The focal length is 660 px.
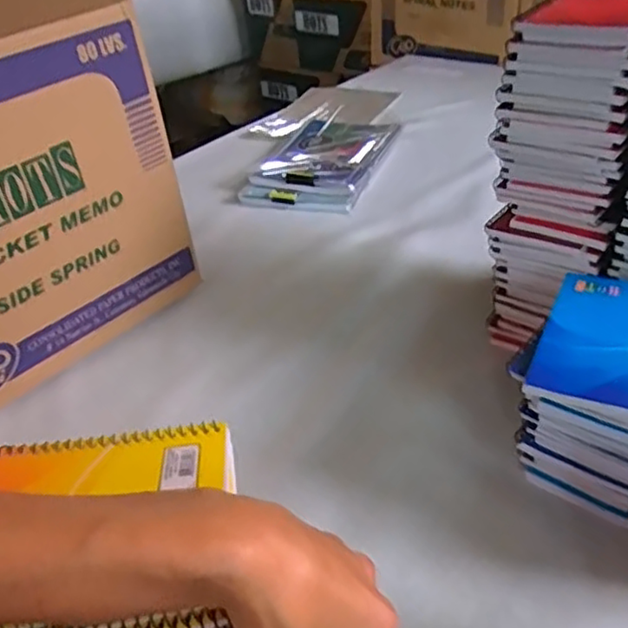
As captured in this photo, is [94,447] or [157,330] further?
[157,330]

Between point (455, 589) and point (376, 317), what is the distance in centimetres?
29.4

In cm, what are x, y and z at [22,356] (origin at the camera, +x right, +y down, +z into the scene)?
(-26.4, 3.9, 59.3)

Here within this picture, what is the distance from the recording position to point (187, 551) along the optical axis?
237 millimetres

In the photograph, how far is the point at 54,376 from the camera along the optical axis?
2.049 ft

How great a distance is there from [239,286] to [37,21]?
1.098 feet

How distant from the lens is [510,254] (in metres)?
0.568

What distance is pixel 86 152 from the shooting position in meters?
0.575

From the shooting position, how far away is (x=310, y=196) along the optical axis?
881 millimetres

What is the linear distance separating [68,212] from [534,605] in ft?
1.586

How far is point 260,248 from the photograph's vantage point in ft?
2.657

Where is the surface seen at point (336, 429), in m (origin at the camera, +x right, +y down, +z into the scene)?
(0.018, 0.096, 0.547)

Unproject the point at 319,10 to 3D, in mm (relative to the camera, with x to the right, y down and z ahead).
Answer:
(23, -1219, 2638)

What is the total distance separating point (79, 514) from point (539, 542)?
33.4 centimetres

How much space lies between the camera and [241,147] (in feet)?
3.576

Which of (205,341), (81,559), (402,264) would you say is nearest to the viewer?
(81,559)

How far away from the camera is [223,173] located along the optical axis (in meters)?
1.023

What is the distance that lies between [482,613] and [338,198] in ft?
1.894

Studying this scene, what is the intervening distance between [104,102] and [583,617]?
53.5cm

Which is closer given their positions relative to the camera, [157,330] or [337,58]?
[157,330]

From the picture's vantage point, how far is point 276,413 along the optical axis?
570 mm

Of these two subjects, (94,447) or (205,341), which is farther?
(205,341)

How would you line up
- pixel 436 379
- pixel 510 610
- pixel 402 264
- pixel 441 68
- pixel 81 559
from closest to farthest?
pixel 81 559, pixel 510 610, pixel 436 379, pixel 402 264, pixel 441 68
